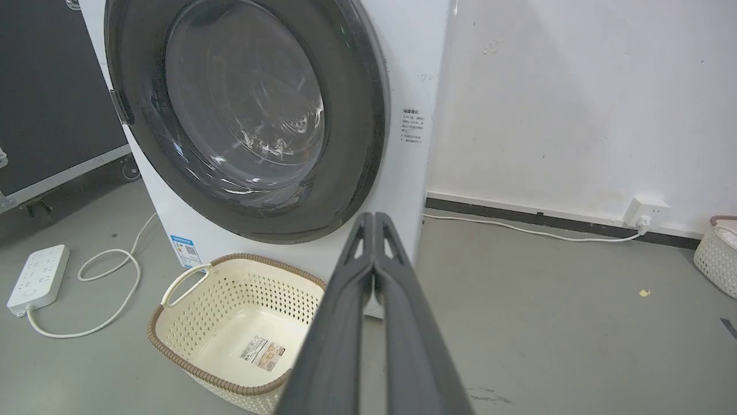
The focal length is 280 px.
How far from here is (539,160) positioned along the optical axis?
2.880ft

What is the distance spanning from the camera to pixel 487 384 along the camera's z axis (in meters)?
0.554

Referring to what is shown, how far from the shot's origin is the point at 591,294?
73.6 cm

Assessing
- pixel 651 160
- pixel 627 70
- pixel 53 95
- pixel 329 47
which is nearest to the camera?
pixel 329 47

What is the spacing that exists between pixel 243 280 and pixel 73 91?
97.8 centimetres

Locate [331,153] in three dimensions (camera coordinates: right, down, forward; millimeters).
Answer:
(-53, -79, 419)

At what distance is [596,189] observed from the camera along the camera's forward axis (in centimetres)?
87.3

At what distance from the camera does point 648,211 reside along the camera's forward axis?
32.47 inches

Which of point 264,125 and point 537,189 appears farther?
point 537,189

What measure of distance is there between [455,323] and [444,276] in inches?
5.92

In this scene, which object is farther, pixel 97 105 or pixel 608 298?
pixel 97 105

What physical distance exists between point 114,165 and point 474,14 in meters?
1.529

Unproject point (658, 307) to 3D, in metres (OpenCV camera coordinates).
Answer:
(0.759, 0.262, 0.692)

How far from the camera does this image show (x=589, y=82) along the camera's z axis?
0.740 metres

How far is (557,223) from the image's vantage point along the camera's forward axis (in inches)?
37.65

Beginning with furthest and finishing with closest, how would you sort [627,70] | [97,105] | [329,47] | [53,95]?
1. [97,105]
2. [53,95]
3. [627,70]
4. [329,47]

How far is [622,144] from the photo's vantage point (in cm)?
79.1

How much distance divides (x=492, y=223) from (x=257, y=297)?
2.595ft

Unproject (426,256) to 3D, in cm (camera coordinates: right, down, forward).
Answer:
(18.2, 15.4, 86.2)

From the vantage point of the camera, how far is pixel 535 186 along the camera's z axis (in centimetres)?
92.3

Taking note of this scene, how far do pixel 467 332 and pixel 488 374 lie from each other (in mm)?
99

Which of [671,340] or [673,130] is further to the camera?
[673,130]

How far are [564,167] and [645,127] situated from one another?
0.222 metres
